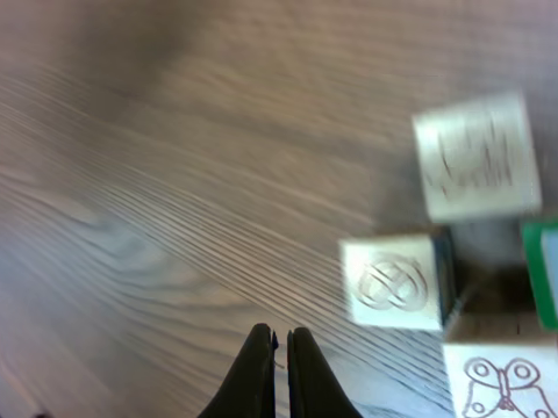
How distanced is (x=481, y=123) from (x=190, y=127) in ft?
0.503

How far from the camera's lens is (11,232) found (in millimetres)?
353

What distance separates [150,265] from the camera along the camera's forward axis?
0.240 meters

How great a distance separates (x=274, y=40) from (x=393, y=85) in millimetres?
64

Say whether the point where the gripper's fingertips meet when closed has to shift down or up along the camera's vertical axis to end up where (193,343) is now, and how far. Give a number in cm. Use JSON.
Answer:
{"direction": "down", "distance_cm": 4.4}

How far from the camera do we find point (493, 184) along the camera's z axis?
0.103m

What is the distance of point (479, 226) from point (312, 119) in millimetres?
82

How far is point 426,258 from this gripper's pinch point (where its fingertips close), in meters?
0.051

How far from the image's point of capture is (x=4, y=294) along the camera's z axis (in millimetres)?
371

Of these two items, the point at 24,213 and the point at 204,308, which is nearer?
the point at 204,308

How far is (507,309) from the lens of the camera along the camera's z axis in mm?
129

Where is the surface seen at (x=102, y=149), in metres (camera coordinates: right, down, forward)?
(-0.120, -0.041, 0.261)

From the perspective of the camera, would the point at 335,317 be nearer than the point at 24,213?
Yes

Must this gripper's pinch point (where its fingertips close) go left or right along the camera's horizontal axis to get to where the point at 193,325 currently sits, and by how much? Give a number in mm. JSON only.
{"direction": "left", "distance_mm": 53}

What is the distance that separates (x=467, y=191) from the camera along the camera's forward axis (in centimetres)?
10.7

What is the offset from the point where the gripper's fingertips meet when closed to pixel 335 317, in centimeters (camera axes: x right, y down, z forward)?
(2.3, 1.4, 7.4)

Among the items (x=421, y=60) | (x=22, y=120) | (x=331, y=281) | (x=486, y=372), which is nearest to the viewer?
(x=486, y=372)

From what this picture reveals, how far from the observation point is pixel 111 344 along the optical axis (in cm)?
27.2

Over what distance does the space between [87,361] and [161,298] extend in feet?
0.358

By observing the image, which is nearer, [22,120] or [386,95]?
[386,95]

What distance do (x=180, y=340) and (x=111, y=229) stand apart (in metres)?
0.092

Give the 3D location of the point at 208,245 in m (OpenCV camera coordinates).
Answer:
(-0.039, 0.020, 0.210)

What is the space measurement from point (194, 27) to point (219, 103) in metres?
0.047

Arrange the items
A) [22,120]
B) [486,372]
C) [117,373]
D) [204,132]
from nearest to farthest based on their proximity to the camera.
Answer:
[486,372]
[204,132]
[117,373]
[22,120]

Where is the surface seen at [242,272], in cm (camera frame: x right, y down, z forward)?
(-1.9, 3.3, 19.8)

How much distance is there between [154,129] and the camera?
0.752ft

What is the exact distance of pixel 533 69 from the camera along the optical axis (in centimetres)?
12.0
